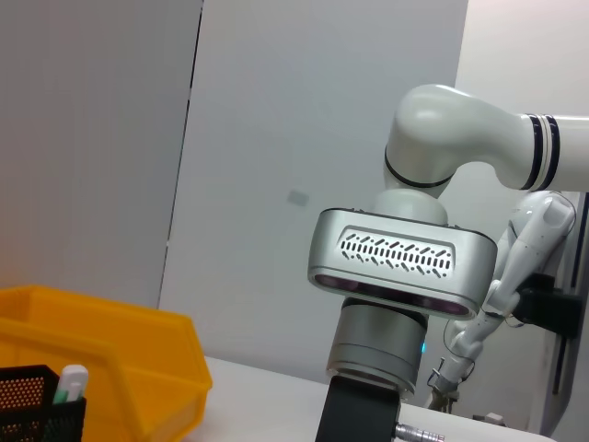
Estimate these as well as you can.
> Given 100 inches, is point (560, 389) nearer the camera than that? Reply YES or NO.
YES
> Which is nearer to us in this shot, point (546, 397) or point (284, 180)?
point (284, 180)
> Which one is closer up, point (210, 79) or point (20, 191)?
point (20, 191)
